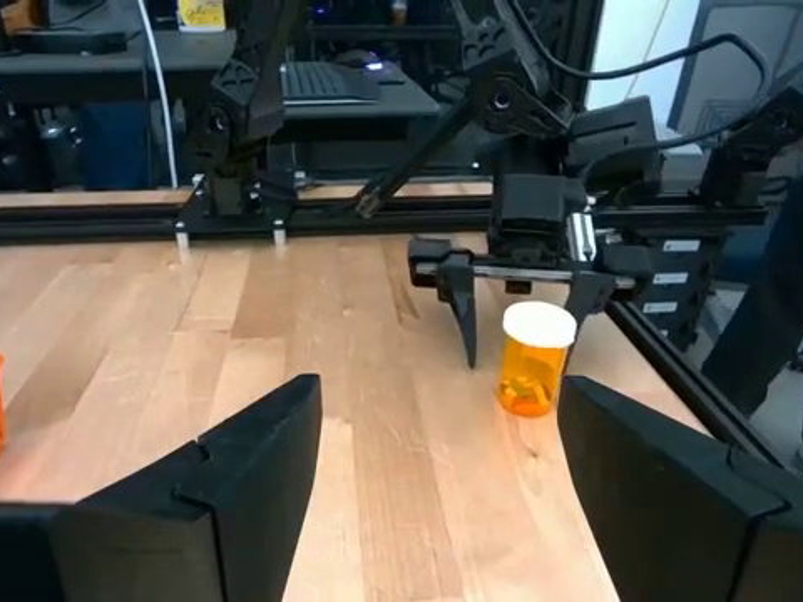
the bottle width (real) ... 4.1cm
real length of the bottle ... 7.8cm
